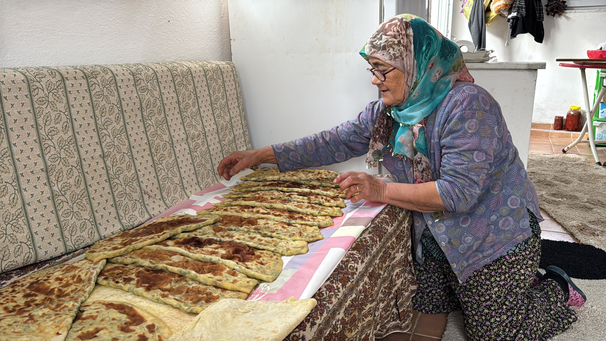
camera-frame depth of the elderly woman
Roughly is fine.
Approximately 1.7 m

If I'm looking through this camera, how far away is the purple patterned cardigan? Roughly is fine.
Approximately 1.7 m

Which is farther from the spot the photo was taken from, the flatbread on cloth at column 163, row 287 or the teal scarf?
The teal scarf

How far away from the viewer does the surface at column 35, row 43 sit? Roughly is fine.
Approximately 1.6 m

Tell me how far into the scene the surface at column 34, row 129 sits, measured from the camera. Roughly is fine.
Approximately 1.5 m

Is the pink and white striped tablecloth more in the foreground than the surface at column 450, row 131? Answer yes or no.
Yes

